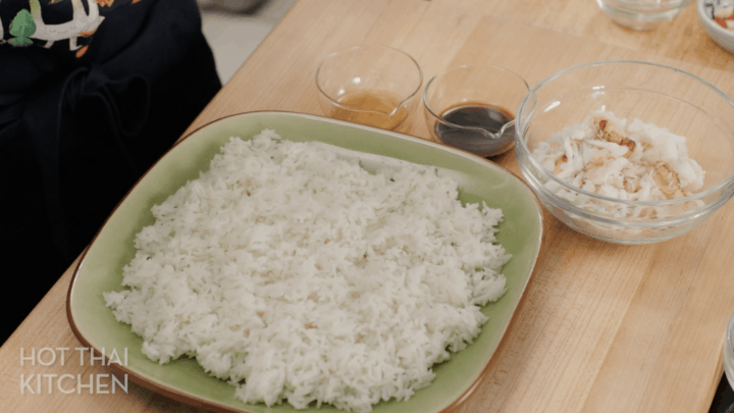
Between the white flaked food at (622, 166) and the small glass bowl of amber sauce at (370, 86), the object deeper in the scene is the small glass bowl of amber sauce.
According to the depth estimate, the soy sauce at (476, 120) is 21.0 inches from the camera.
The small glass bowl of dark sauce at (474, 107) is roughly 2.7 inches across.
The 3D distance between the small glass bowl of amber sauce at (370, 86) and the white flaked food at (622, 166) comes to 8.2 inches.
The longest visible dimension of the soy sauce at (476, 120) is 2.2 inches.
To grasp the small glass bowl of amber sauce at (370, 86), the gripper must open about 3.1 inches.
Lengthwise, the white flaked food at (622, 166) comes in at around 4.2 inches.
